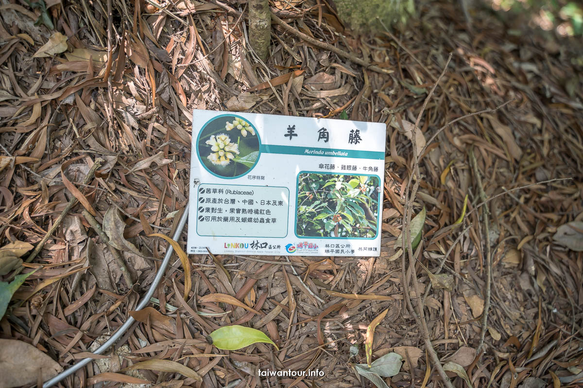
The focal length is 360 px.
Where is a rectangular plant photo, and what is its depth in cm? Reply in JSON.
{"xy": [337, 206], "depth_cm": 45.6}
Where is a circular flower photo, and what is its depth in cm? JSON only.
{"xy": [228, 146], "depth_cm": 43.5}
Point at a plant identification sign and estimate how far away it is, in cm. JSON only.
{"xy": [285, 185], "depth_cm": 44.5}
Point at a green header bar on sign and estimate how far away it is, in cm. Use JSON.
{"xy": [321, 151], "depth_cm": 45.4}
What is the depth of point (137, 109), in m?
0.432
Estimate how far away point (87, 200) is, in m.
0.416
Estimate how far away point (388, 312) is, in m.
0.459
